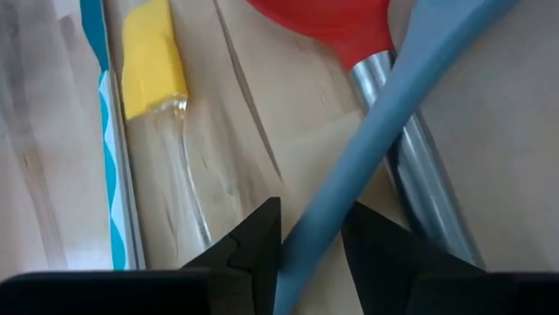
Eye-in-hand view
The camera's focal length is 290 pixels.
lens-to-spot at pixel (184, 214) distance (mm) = 129
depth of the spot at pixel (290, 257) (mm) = 97
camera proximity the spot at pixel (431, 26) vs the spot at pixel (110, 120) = spot at pixel (431, 26)
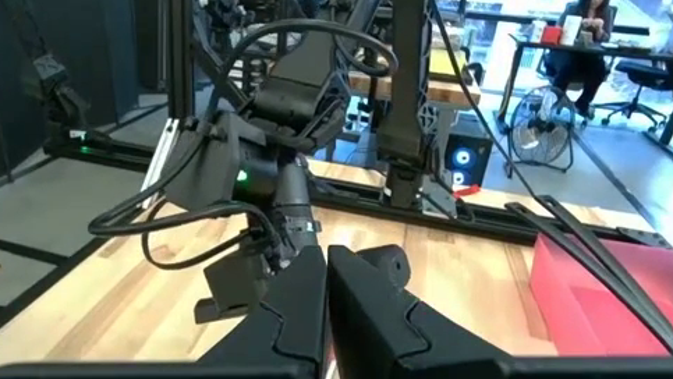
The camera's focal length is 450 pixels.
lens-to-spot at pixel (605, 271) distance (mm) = 520
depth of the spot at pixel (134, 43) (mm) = 3303
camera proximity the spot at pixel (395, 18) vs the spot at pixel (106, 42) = spot at pixel (395, 18)
